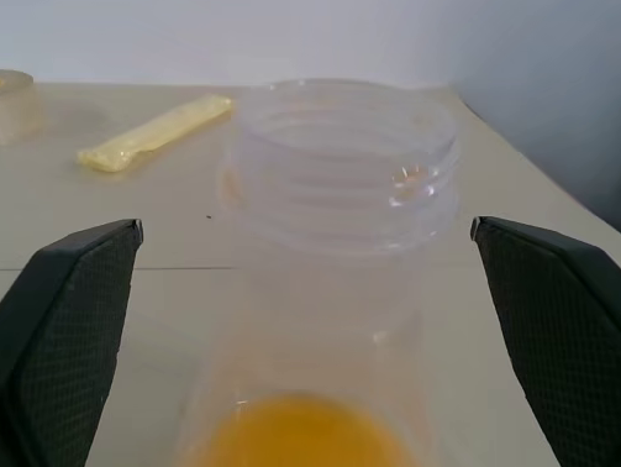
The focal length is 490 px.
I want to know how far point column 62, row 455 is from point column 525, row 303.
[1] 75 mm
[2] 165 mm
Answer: 1
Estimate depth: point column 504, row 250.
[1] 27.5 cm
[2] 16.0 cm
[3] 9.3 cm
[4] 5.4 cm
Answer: 3
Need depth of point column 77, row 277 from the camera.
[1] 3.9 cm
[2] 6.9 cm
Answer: 2
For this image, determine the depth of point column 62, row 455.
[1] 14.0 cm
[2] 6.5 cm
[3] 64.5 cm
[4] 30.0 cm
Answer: 2
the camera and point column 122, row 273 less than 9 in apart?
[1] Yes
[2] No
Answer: 1
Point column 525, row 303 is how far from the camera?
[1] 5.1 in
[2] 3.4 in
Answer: 2
